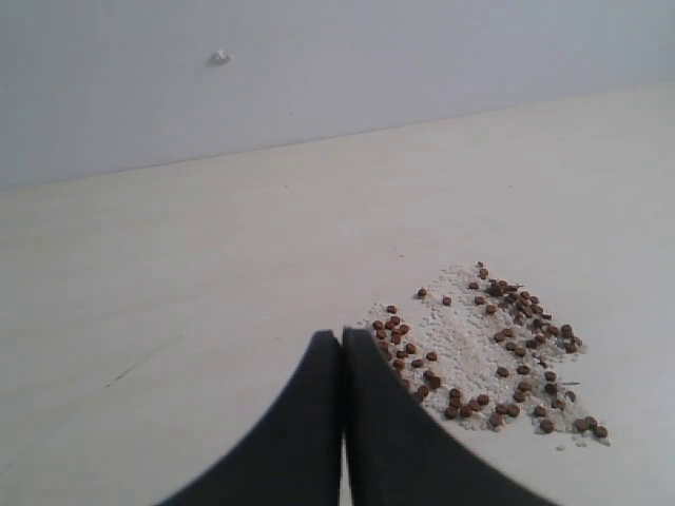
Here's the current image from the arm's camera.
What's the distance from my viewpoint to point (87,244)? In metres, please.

Looks like 0.522 m.

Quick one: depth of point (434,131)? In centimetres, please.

I'd estimate 75.8 cm.

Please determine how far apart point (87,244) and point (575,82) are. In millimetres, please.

I'd say 760 mm.

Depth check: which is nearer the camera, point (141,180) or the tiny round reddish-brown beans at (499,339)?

The tiny round reddish-brown beans at (499,339).

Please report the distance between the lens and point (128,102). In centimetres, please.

Depth: 63.0 cm.

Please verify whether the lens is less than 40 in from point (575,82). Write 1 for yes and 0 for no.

1

